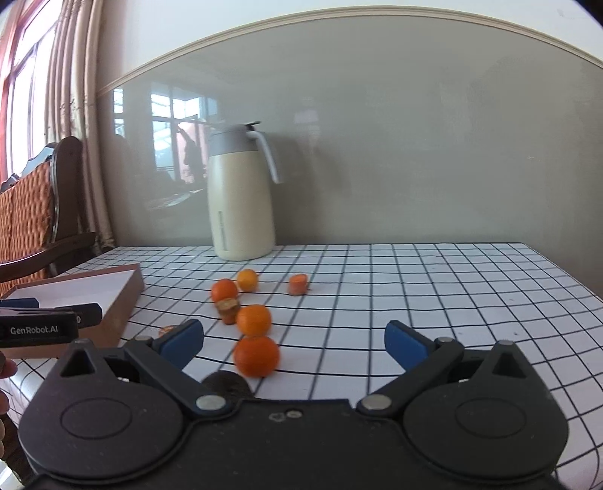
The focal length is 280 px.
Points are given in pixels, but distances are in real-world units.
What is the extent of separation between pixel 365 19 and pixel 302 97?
0.856 feet

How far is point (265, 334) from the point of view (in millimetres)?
304

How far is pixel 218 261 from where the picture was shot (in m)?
0.569

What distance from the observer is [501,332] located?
245 millimetres

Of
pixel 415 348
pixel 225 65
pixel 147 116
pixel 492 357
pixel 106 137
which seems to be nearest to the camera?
pixel 492 357

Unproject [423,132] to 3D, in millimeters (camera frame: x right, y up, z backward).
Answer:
(276, 269, -523)

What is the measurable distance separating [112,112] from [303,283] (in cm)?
85.4

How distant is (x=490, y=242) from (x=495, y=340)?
1.376 feet

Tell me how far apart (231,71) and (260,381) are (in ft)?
2.232

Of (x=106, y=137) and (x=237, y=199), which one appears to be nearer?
(x=237, y=199)

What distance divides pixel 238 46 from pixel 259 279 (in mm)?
578

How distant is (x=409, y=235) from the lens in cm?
59.7

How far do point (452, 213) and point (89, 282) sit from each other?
0.763 m

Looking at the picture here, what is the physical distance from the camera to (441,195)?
0.554 meters

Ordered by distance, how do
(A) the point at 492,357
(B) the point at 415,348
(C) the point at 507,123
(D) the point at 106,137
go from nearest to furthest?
(A) the point at 492,357, (B) the point at 415,348, (C) the point at 507,123, (D) the point at 106,137

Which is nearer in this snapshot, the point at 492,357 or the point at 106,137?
the point at 492,357

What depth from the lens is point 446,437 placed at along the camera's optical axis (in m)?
0.042

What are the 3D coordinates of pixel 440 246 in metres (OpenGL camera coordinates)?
(0.305, 0.022, -0.538)

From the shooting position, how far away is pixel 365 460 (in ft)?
0.132

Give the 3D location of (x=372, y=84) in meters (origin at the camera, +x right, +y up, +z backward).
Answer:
(0.166, 0.378, -0.516)

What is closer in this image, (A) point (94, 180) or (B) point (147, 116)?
(B) point (147, 116)

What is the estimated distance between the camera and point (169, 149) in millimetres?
679

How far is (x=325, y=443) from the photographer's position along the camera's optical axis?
0.045 metres
